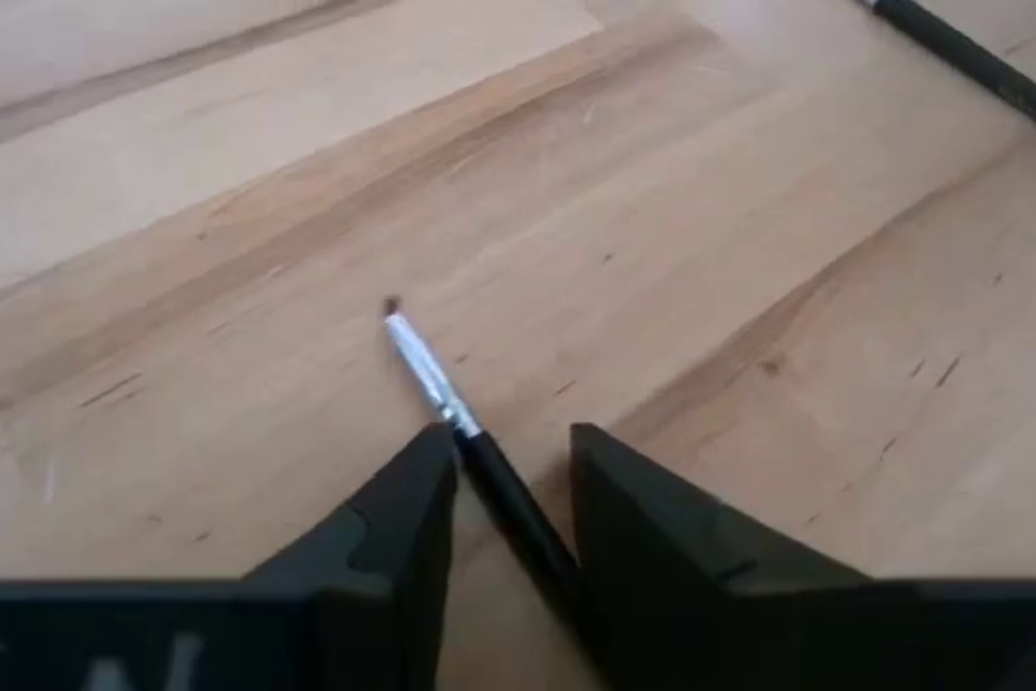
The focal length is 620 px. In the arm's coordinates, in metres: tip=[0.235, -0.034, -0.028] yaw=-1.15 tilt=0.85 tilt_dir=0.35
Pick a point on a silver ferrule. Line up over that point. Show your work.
Silver ferrule: at (457, 415)
Spot straight below the gripper: (515, 459)
Error right in the picture ~ -0.011 m
Error up in the picture ~ 0.004 m
Picture right, in the arm's axes = (cos(yaw), sin(yaw)) = (cos(-1.15), sin(-1.15)) = (0.408, -0.913)
Picture up, in the arm's axes = (-sin(yaw), cos(yaw)) = (0.913, 0.408)
Move = error right * picture right + error up * picture up = -0.011 * (0.408, -0.913) + 0.004 * (0.913, 0.408) = (-0.001, 0.012) m
New position = tip + move = (0.235, -0.034) + (-0.001, 0.012) = (0.234, -0.022) m
Distance to move = sqrt((-0.001)**2 + 0.012**2) = 0.012 m
Already lined up (within 0.02 m)? 0.012 < 0.02, so yes
